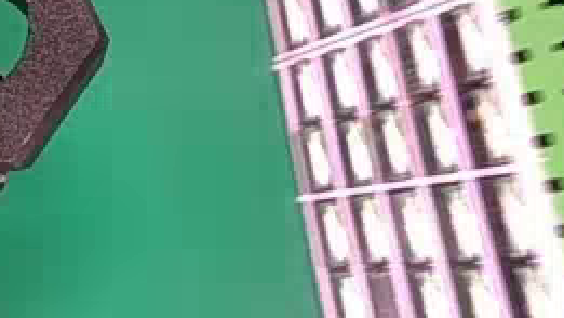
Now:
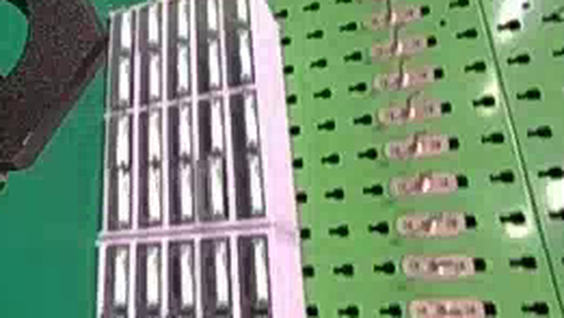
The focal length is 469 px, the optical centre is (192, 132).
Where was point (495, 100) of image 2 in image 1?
out of view
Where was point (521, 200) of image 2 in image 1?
out of view
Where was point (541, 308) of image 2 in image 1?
out of view
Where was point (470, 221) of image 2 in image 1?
out of view
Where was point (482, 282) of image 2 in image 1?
out of view
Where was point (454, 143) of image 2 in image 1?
out of view
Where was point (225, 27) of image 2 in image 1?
out of view
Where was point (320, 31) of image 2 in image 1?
out of view
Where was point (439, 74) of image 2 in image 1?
out of view
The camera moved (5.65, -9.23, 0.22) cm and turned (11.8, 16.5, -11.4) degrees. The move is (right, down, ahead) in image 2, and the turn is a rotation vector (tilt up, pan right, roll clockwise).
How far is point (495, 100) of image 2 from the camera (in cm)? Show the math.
In image 1: out of view, so can't triangulate
Estimated depth ≈ 58.7 cm
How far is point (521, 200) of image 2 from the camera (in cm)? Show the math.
In image 1: out of view, so can't triangulate
Estimated depth ≈ 54.4 cm
